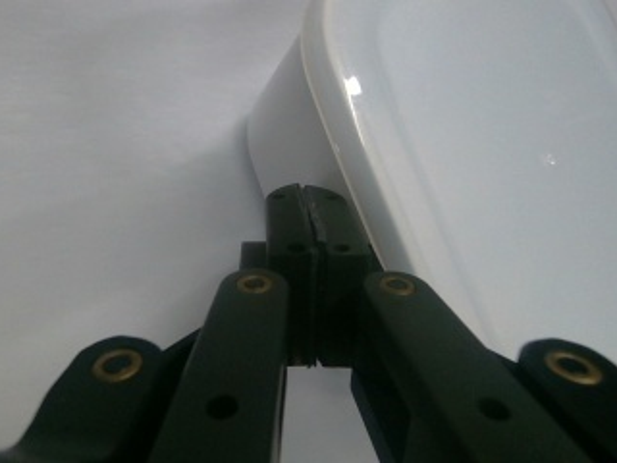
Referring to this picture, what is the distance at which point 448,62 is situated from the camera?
13.3cm

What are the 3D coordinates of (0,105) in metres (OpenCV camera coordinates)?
(-0.087, -0.036, 0.111)

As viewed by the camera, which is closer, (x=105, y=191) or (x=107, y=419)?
(x=107, y=419)

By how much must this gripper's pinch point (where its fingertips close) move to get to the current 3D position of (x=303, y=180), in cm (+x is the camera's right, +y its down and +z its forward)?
(0.3, -1.0, 1.4)

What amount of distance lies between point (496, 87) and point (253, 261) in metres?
0.111

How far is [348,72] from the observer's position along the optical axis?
0.325 feet

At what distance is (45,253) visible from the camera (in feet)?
0.354

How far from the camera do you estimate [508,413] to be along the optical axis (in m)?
0.054

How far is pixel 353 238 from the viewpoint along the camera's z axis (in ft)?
0.297

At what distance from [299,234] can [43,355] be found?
0.246 feet

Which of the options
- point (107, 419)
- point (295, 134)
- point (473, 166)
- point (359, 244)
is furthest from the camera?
point (473, 166)

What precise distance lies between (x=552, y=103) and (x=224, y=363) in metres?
0.168

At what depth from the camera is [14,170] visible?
4.27 inches

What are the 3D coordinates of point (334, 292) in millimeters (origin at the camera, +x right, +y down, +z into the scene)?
(5, 12, 86)

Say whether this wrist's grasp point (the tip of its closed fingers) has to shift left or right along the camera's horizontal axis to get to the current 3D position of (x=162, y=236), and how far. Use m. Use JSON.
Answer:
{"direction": "left", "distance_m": 0.040}

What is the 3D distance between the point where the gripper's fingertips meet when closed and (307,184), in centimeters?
1.6

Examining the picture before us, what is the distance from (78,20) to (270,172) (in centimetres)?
7.8

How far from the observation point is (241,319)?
0.226 ft

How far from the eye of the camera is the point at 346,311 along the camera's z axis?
3.43 inches

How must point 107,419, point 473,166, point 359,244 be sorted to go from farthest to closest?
point 473,166
point 359,244
point 107,419

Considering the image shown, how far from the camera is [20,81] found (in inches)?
4.50

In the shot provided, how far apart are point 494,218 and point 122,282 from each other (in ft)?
0.381

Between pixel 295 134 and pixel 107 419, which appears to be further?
pixel 295 134

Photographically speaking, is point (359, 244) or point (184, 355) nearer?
point (184, 355)

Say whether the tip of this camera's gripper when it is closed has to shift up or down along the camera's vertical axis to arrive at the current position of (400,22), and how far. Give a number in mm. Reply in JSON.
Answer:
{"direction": "up", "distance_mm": 55}

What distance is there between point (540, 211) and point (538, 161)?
1.9cm

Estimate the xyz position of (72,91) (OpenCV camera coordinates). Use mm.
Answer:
(-71, -42, 120)
